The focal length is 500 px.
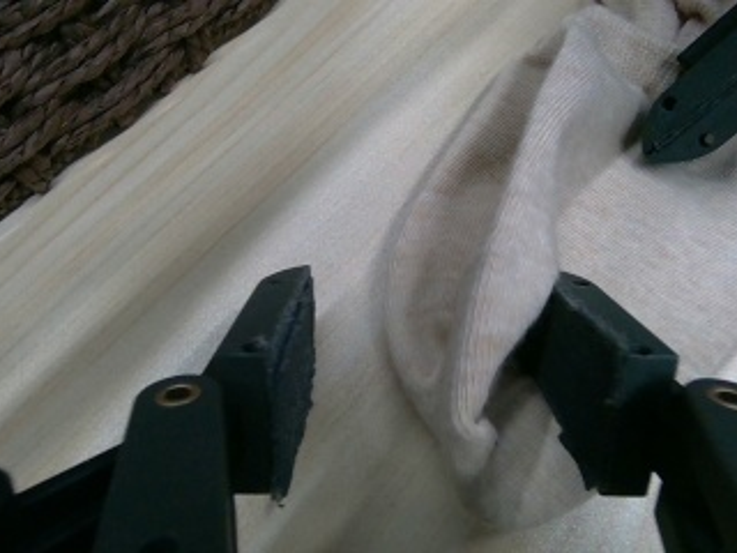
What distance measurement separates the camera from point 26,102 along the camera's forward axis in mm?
107

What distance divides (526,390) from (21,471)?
0.328 ft

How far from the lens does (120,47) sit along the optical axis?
115mm

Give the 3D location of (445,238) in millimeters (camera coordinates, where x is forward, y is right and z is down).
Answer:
(104, 16, -8)

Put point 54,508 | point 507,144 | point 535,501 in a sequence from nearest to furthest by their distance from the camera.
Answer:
point 54,508 < point 535,501 < point 507,144

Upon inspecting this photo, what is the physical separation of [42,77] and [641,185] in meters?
0.128

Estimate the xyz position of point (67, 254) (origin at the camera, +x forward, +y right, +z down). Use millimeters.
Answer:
(118, -70, -5)

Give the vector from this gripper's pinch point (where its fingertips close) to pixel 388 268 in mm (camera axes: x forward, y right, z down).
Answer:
(7, -7, -9)

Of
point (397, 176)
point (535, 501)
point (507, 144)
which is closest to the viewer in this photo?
point (535, 501)

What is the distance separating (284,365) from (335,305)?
44 millimetres

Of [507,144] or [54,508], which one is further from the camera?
[507,144]

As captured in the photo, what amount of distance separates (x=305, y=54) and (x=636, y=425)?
128 mm

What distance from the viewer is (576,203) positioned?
10.3 cm

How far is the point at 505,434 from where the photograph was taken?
0.089m

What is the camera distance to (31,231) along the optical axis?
0.393 feet

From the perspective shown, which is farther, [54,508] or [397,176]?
[397,176]

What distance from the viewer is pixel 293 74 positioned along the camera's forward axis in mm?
142

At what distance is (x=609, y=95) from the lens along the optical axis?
0.324 feet

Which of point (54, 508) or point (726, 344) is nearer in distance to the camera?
point (54, 508)

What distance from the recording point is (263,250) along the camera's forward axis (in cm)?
12.1

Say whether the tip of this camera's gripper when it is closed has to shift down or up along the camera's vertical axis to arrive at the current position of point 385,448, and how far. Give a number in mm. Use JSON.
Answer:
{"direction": "down", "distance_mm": 29}

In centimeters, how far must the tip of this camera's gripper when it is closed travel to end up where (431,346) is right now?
1.0

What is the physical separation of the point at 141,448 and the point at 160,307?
64 mm

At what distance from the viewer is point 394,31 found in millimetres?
151

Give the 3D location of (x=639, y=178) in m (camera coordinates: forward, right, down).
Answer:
(0.104, 0.057, -0.021)

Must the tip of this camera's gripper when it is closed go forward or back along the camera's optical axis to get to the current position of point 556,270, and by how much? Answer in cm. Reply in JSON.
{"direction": "back", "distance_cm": 2.7}

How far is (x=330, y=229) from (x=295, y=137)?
2.9 centimetres
